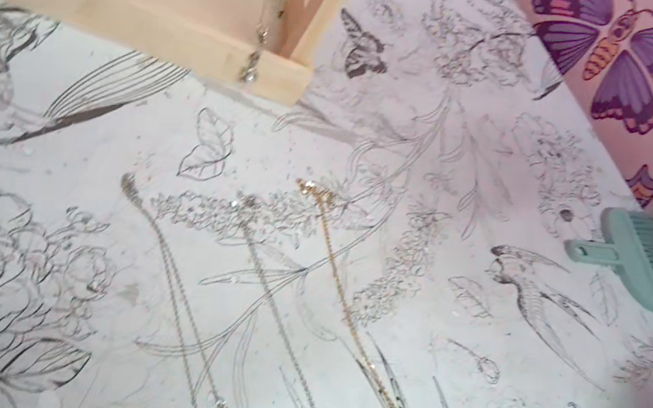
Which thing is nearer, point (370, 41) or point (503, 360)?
point (503, 360)

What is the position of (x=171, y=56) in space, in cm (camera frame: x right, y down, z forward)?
(-12.0, -10.4, 38.3)

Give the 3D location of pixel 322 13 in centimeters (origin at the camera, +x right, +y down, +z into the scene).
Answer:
(-0.6, -12.5, 37.2)

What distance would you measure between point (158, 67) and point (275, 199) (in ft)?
0.425

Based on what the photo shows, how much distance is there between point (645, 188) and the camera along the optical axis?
71.6 cm

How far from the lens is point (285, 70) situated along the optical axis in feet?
1.314

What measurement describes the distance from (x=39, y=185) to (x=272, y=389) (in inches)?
7.19

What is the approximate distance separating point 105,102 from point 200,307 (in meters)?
0.150

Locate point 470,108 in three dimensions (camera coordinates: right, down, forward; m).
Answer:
(0.153, -0.095, 0.577)

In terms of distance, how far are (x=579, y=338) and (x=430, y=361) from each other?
19.0cm

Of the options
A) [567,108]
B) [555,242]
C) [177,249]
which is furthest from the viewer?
[567,108]

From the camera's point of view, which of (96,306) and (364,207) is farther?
(364,207)

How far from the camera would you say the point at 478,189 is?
0.514 m

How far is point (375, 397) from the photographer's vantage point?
0.337 m

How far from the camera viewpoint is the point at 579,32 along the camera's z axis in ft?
2.518

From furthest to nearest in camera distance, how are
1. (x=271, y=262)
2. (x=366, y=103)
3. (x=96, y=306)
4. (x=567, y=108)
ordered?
1. (x=567, y=108)
2. (x=366, y=103)
3. (x=271, y=262)
4. (x=96, y=306)

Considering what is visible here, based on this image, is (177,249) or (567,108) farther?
(567,108)

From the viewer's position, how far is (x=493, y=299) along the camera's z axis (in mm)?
449

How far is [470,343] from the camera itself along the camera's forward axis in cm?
40.8

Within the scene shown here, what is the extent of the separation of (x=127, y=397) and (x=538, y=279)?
0.390 m

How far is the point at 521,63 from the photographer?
0.694m

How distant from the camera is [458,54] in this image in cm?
61.9

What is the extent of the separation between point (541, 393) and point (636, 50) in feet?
1.615
